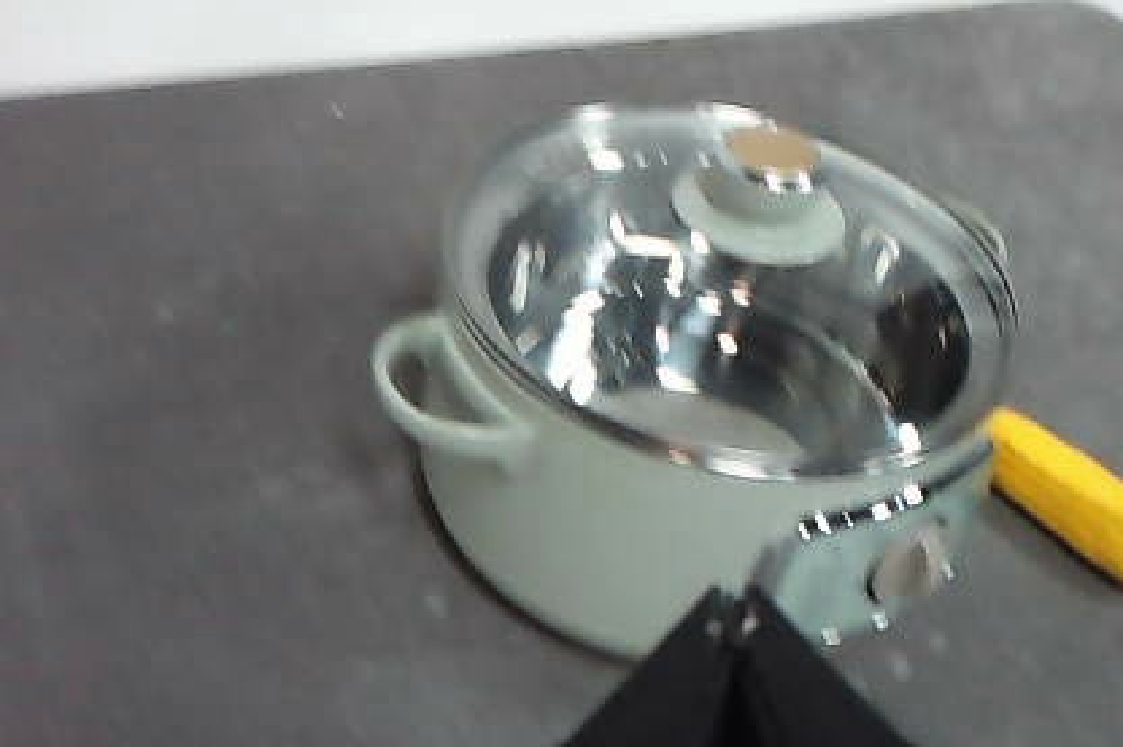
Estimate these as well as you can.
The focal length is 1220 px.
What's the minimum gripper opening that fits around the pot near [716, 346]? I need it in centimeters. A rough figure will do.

22cm.

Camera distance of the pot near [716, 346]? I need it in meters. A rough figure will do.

0.62m.

